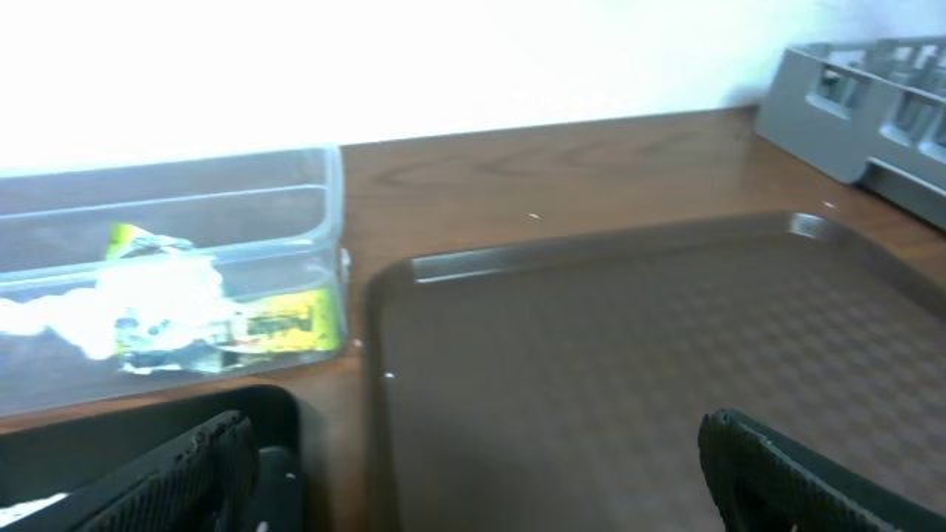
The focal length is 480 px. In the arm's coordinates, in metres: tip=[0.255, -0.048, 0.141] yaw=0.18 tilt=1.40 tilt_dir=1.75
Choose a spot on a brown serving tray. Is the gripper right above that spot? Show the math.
Brown serving tray: at (559, 348)
Spot straight below the gripper: below the picture
Error right in the picture ≈ 0.056 m
Error up in the picture ≈ 0.167 m
Picture right, in the arm's axes = (cos(yaw), sin(yaw)) = (cos(0.18), sin(0.18)) = (0.984, 0.179)
Picture up, in the arm's axes = (-sin(yaw), cos(yaw)) = (-0.179, 0.984)
Move = error right × picture right + error up × picture up = 0.056 × (0.984, 0.179) + 0.167 × (-0.179, 0.984) = (0.025, 0.174) m
New position = tip + move = (0.255, -0.048) + (0.025, 0.174) = (0.280, 0.126) m
Distance to move = √(0.025² + 0.174²) = 0.176 m
Lined up (within 0.02 m)? 0.176 ≥ 0.02, so no
